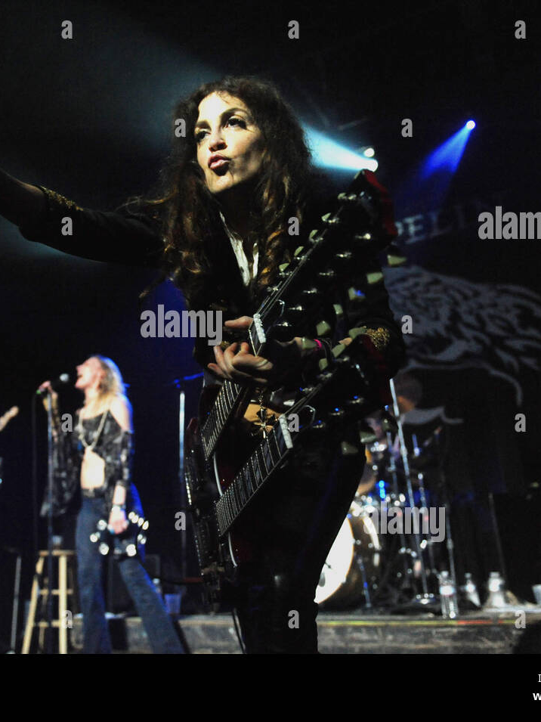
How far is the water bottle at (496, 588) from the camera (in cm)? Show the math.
Edges: (496, 571), (496, 608)
Real span ≈ 36.4 cm
Apparent span = 608 - 571 = 37 px
Focal length ≈ 640 px
Distance from the camera = focal length × real span / apparent span = 640 × 36.4 / 37 = 629.6 cm
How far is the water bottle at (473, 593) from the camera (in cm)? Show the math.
Edges: (465, 573), (477, 609)
Real span ≈ 38.5 cm
Apparent span = √((477 - 465)² + (609 - 573)²) = 38 px
Distance from the camera = focal length × real span / apparent span = 640 × 38.5 / 38 = 648.4 cm
